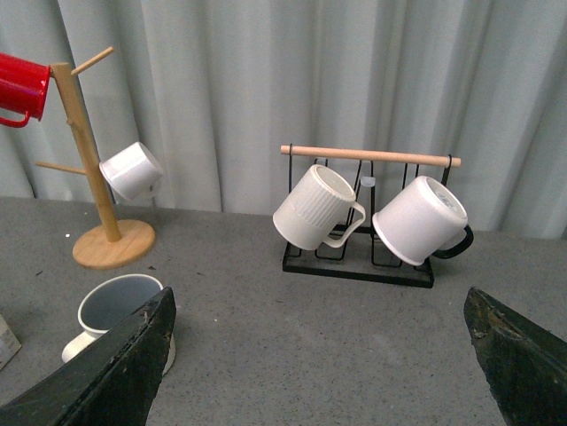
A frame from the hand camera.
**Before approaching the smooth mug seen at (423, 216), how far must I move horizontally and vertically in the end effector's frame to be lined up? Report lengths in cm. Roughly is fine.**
right by 16 cm, down by 15 cm

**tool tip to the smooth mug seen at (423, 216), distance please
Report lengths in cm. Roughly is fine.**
37 cm

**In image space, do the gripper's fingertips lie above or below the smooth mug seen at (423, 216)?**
below

